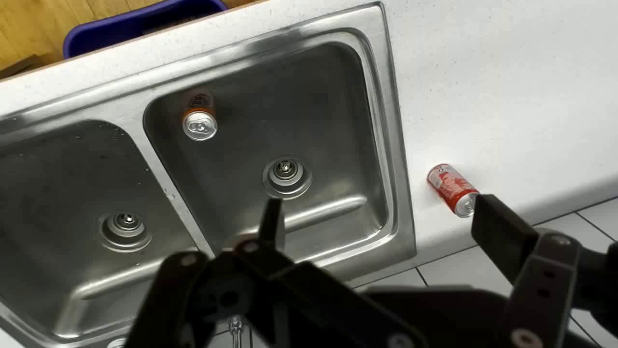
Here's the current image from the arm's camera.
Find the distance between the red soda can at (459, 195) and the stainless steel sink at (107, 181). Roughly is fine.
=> 68 centimeters
